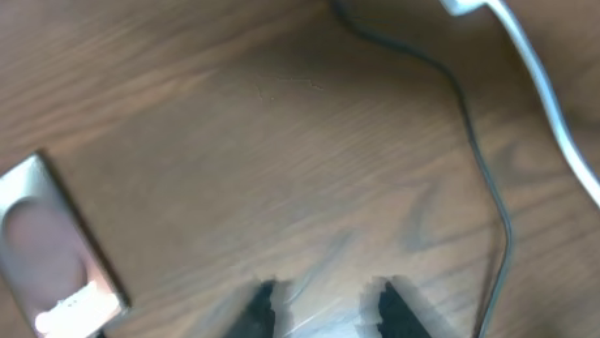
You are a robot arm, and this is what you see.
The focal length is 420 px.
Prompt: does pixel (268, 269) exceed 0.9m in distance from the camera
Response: Nope.

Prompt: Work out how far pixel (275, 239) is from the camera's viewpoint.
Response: ~0.356m.

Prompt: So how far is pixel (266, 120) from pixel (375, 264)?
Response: ~0.153m.

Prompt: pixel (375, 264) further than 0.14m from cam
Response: Yep.

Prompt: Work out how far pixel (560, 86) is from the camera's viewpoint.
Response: ~0.345m.

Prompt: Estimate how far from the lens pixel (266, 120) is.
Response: ~0.373m.

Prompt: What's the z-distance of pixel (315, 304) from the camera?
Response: ~0.344m.

